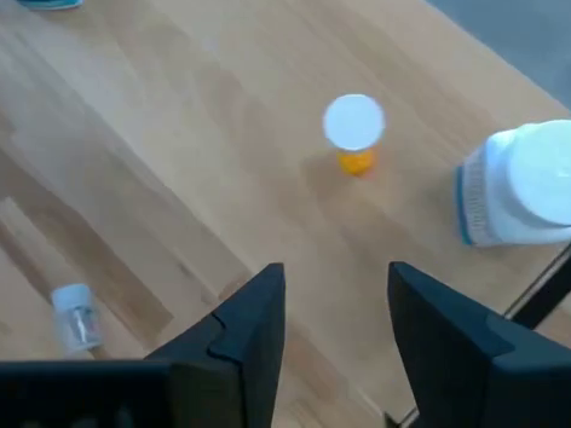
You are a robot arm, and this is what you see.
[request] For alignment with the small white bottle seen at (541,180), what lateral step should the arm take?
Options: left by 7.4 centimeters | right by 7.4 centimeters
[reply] right by 7.4 centimeters
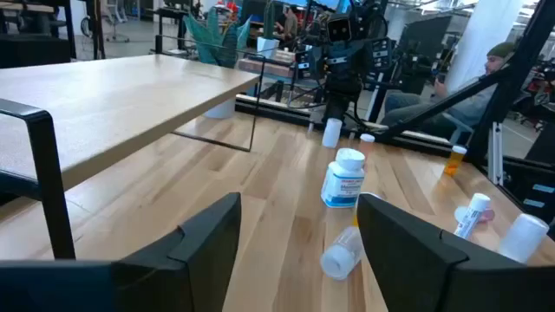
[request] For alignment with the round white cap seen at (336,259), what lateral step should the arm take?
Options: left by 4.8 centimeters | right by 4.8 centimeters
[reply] right by 4.8 centimeters
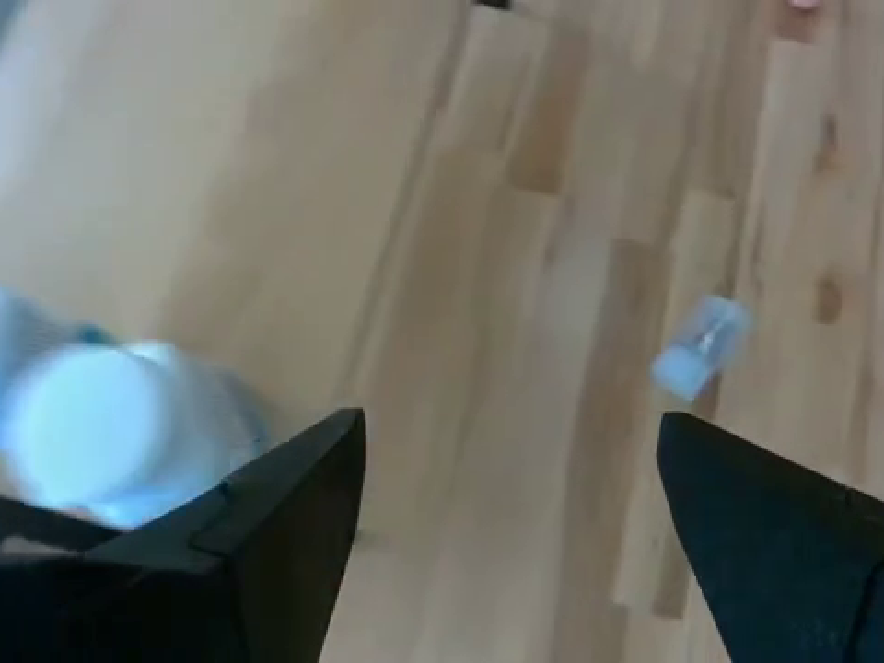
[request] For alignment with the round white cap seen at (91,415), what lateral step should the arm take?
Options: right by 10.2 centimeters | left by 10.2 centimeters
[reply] left by 10.2 centimeters
